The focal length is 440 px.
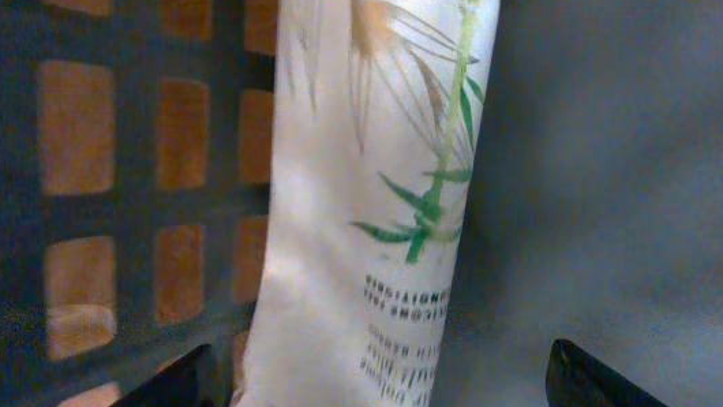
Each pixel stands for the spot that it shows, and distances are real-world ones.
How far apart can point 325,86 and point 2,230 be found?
0.226 ft

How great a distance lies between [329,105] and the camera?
96 millimetres

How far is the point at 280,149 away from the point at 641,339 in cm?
10.1

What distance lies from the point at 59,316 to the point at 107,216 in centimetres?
2.3

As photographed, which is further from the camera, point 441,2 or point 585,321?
point 585,321

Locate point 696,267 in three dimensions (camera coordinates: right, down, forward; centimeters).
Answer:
(7.6, 1.4, 9.5)

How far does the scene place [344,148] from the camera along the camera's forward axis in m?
0.095

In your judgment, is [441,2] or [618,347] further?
[618,347]

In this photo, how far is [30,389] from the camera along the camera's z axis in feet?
0.320

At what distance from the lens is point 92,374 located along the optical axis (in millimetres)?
106

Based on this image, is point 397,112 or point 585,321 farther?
point 585,321

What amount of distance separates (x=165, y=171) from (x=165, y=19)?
34mm

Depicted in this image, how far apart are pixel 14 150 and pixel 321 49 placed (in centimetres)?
6.2

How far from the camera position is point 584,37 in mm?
102

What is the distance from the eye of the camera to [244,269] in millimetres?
129

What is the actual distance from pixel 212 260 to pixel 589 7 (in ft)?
0.373

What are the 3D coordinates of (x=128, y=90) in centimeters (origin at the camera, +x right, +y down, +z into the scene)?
(-5.1, -2.5, 10.0)

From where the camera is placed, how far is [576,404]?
0.259 feet

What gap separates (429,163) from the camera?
0.286 feet

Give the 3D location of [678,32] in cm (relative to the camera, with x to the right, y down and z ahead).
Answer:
(6.9, -3.7, 9.2)

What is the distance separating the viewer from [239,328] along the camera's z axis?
0.433ft
